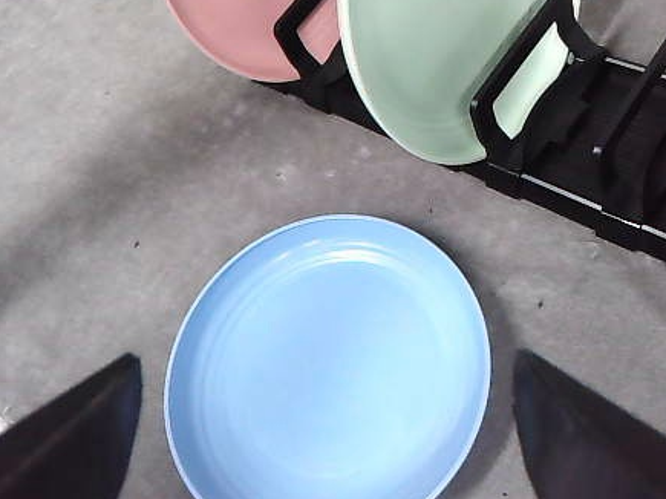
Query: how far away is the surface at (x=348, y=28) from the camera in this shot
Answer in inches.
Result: 13.8 in, roughly.
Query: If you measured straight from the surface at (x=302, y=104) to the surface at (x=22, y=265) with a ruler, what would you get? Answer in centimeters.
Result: That's roughly 26.1 cm.
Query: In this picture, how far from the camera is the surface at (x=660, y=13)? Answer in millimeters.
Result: The depth is 477 mm.
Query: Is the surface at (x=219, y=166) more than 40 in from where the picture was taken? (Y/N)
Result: N
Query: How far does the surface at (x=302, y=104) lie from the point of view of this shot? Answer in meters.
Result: Estimated at 0.546 m.
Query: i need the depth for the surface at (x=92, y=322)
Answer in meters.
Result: 0.509 m or so.
